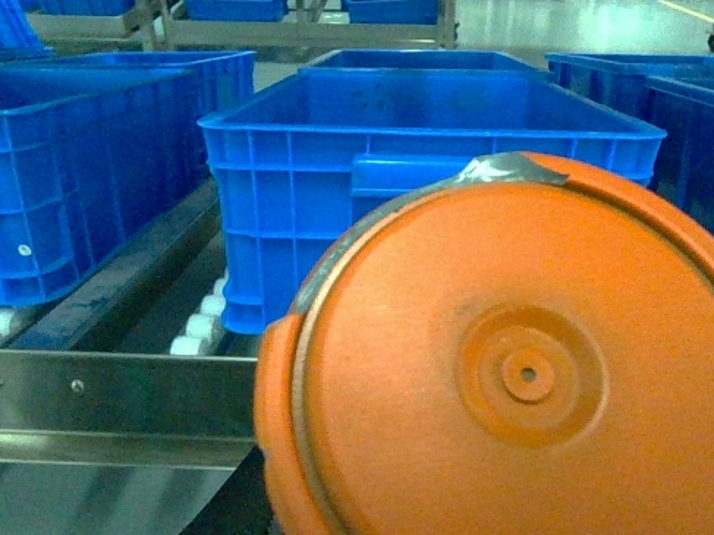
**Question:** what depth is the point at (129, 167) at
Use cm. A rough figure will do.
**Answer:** 64cm, roughly.

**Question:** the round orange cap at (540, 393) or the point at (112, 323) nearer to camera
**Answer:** Pretty sure it's the round orange cap at (540, 393).

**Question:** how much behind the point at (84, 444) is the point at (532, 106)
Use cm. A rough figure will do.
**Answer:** Around 32cm, I think.

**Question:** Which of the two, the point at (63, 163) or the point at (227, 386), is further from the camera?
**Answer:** The point at (63, 163) lies farther out.

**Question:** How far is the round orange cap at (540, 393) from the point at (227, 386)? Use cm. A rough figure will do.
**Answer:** Around 36cm, point to point.

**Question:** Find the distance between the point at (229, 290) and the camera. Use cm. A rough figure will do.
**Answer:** Approximately 45cm.

